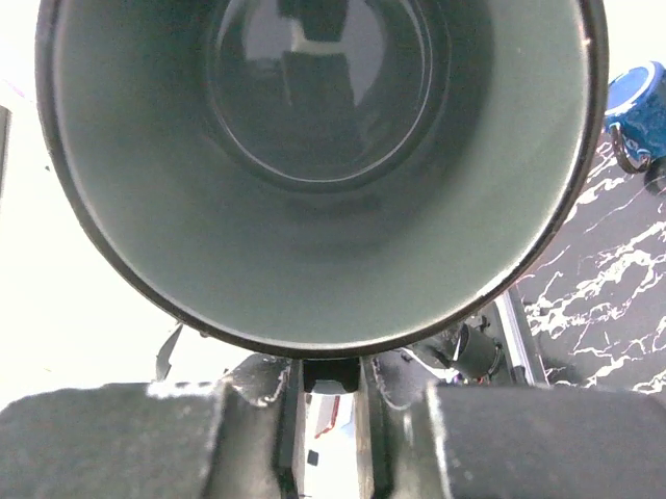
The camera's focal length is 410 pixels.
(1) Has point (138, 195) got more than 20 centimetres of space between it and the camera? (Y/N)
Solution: N
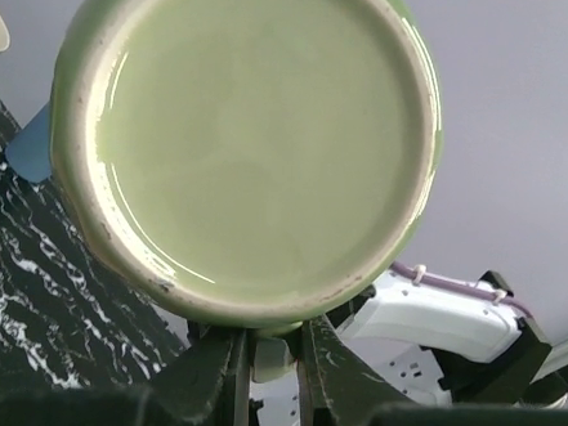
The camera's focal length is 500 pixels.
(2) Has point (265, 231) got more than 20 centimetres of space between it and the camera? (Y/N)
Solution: N
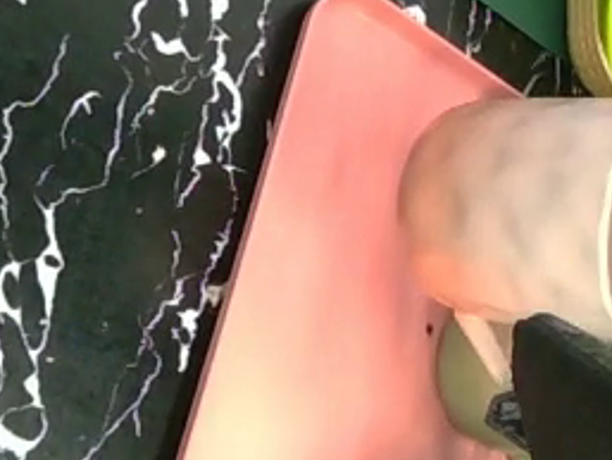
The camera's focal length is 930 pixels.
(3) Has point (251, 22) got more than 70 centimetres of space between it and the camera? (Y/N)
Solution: N
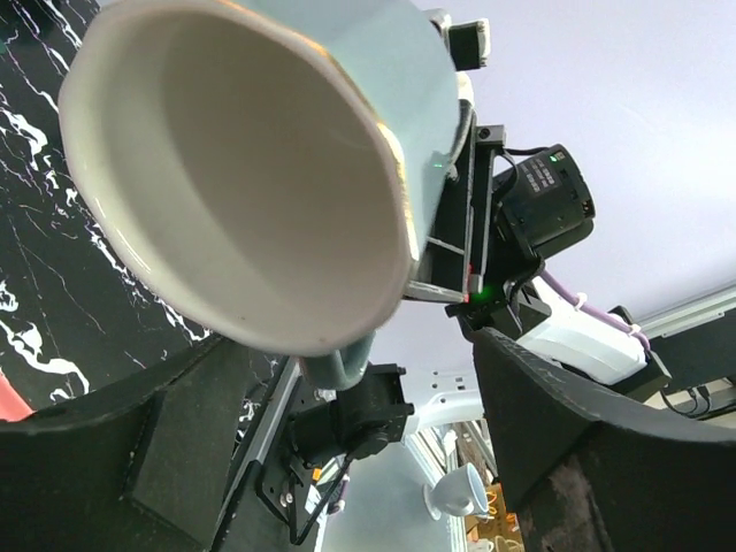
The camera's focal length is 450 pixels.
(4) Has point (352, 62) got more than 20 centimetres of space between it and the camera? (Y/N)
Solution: N
